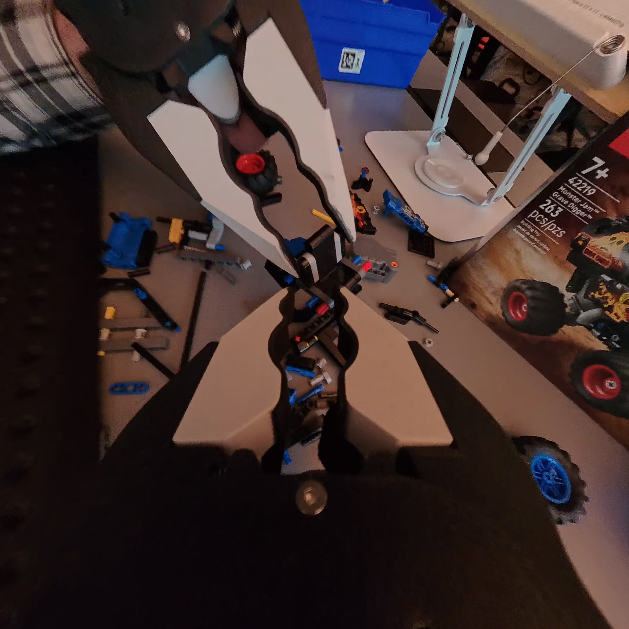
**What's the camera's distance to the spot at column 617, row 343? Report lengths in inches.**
around 7.9 in

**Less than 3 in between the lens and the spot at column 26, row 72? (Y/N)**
N

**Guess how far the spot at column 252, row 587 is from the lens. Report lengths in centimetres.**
around 3.9 cm

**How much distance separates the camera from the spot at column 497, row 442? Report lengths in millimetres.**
around 63 mm

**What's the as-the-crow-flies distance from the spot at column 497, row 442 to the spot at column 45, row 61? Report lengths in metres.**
around 0.323 m

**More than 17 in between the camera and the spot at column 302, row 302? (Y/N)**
N

